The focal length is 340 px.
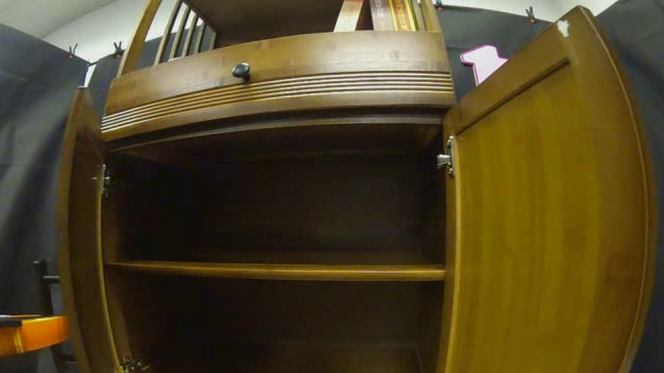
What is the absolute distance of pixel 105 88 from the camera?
1.095 metres

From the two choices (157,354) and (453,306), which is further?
(157,354)

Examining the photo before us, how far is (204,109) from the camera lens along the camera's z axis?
459mm

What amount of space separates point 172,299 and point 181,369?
18.8 cm

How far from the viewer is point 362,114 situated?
0.434 m

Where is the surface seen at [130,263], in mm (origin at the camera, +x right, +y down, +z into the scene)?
(-340, 133, 461)

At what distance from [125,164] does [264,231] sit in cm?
39.5

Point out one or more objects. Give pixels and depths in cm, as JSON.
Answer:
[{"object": "shoe cabinet", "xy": [273, 268], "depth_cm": 43.2}]

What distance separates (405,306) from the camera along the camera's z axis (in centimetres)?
72.7

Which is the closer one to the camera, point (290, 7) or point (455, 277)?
point (455, 277)

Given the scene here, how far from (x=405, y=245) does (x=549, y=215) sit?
0.578 m

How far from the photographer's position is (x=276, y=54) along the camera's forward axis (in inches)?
18.31

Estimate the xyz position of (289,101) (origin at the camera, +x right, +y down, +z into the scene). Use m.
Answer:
(-0.057, -0.136, 0.442)

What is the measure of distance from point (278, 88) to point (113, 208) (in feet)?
1.200

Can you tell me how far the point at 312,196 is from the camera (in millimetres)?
802

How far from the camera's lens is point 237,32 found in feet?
3.070

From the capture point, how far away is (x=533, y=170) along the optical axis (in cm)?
21.4

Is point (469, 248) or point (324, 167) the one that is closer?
point (469, 248)
